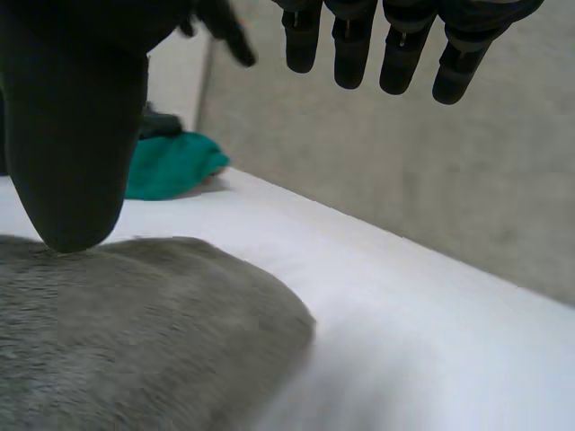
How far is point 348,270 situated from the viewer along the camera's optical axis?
0.46 metres

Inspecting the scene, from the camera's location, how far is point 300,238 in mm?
529

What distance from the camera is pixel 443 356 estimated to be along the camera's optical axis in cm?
32.3

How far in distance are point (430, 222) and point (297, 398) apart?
50.3cm

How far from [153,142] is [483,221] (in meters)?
0.56

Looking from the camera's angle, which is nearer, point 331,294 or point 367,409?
point 367,409

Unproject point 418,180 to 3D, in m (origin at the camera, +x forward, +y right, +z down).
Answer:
(0.659, 0.249, -0.059)

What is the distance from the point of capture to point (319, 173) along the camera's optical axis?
0.78m

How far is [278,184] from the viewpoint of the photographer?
84.5cm

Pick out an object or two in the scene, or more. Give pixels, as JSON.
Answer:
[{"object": "grey towel", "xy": [136, 341]}]

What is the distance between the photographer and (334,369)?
10.76 inches

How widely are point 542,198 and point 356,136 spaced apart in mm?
337

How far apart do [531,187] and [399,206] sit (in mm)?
215

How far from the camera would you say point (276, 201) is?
0.70m

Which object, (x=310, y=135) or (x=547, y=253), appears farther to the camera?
(x=310, y=135)

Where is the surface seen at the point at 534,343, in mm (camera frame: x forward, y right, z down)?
(395, 281, 148)

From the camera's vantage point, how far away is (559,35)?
518mm

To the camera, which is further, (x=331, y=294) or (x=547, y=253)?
(x=547, y=253)
